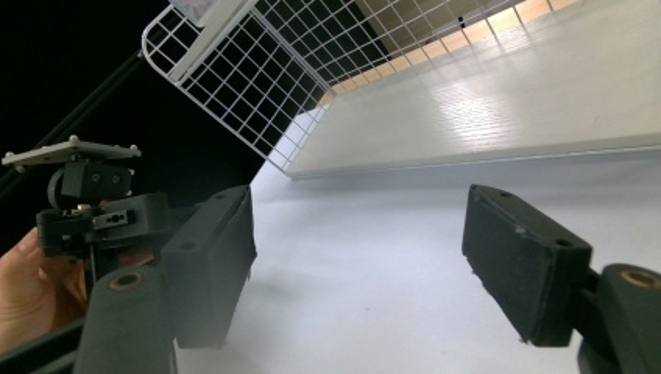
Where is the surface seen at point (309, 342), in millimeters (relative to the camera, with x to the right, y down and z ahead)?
(-16, 119, 259)

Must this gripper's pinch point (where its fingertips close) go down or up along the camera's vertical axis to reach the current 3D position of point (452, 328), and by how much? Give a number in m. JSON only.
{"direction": "down", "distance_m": 0.073}

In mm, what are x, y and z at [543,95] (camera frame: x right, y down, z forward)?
(146, -62, 231)

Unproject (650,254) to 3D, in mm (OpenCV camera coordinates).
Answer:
(141, 30, 148)

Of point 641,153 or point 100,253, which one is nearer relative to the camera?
point 641,153

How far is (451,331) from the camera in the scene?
189 millimetres

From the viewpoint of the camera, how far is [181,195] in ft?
4.137

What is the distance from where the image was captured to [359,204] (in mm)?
323

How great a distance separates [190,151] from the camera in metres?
1.288

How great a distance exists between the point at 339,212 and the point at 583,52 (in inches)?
9.06

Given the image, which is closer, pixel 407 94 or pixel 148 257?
pixel 148 257

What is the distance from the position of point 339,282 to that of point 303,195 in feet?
0.537

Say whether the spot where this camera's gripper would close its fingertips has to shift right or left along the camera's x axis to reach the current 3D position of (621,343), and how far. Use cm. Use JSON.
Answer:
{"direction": "right", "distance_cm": 3.1}

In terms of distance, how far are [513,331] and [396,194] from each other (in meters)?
0.147

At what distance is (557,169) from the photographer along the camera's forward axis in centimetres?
20.4

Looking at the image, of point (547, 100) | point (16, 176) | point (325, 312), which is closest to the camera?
point (547, 100)

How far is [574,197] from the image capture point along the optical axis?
18.7cm

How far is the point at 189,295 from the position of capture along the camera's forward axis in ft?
0.238

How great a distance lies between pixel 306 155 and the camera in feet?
1.516

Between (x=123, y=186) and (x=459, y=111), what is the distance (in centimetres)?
29.5

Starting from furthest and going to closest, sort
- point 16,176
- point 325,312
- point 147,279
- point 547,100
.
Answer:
point 16,176
point 325,312
point 547,100
point 147,279

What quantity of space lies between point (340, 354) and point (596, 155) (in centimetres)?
20.1

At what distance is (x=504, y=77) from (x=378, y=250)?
0.173 metres

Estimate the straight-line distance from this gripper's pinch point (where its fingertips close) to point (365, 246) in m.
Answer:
0.174

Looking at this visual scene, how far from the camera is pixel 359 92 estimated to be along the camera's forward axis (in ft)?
1.541

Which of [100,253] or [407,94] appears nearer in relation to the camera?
[100,253]

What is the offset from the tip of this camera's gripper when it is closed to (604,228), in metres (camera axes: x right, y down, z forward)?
(0.127, 0.014, 0.055)
